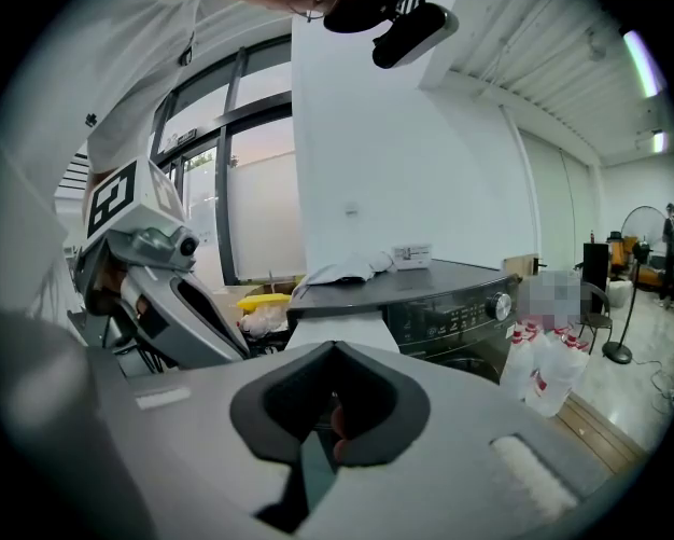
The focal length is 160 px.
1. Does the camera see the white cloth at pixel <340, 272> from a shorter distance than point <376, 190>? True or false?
true
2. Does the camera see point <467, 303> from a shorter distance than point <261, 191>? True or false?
true
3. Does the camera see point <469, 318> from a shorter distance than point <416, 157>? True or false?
true
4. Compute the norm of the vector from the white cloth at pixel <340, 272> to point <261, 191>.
Around 1.407 metres, point to point.
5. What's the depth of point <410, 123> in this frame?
The depth is 0.950 metres.
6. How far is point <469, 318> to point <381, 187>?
Close to 1.026 metres.
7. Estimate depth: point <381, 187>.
It's 1.052 metres away.
